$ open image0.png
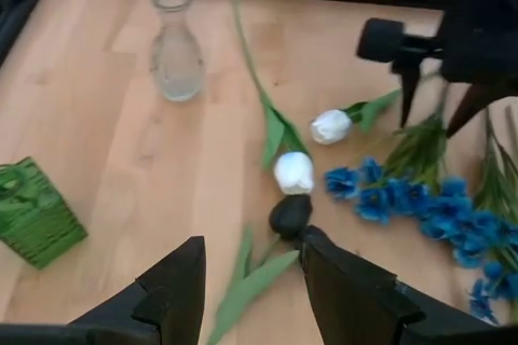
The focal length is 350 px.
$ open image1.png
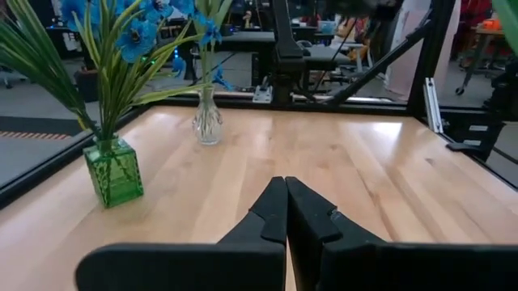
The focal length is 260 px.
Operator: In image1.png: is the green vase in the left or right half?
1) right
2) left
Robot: 2) left
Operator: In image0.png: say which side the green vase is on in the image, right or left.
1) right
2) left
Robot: 2) left
